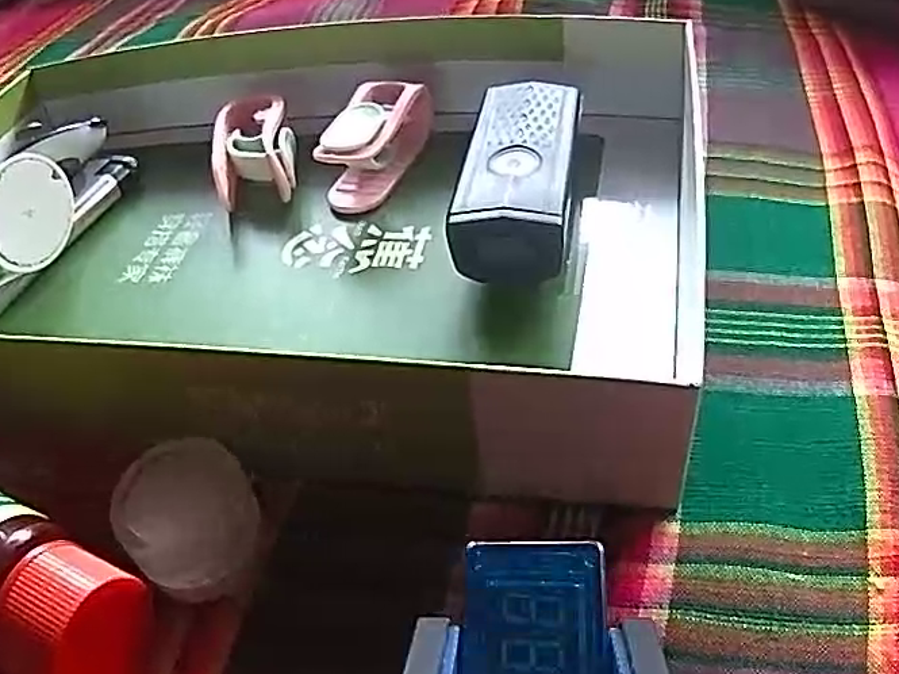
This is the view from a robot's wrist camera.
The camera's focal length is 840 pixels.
<question>For moving the blue translucent USB meter to the black textured remote, state the direction in the image: up or down.
A) down B) up</question>
<answer>B</answer>
<question>Does sliding the blue translucent USB meter across to the black textured remote bring it closer to the camera or take it farther from the camera?
A) farther B) closer</question>
<answer>A</answer>
<question>Is the black textured remote too wide for the fingers, given they open to 5.4 centimeters?
A) No B) Yes</question>
<answer>A</answer>
